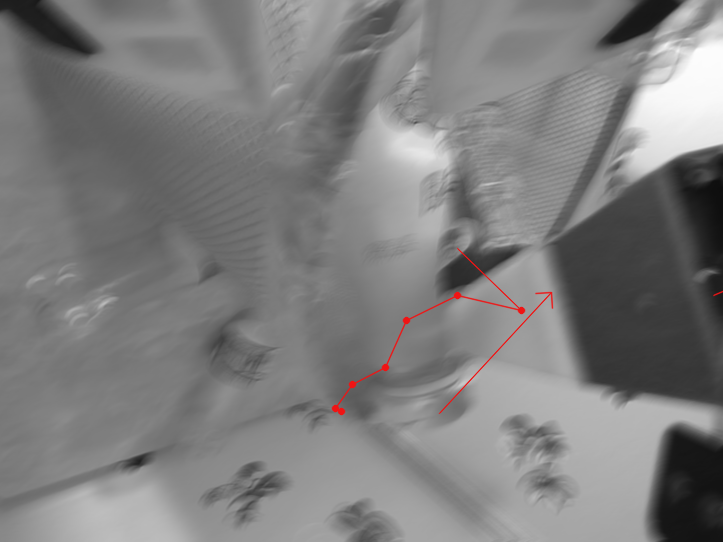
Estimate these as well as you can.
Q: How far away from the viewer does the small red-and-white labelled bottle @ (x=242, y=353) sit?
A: 487 mm
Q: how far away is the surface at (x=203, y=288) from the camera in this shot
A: 464 mm
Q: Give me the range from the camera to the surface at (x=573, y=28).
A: 60 mm
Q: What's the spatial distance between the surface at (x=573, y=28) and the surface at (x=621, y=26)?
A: 6 mm
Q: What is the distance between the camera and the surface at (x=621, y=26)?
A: 59 mm
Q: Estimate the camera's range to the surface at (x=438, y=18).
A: 80 mm
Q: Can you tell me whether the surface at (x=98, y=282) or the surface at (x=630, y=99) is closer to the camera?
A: The surface at (x=630, y=99)
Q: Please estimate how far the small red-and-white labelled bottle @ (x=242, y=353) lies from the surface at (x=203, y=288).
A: 85 mm
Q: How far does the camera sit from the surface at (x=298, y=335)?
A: 112 mm
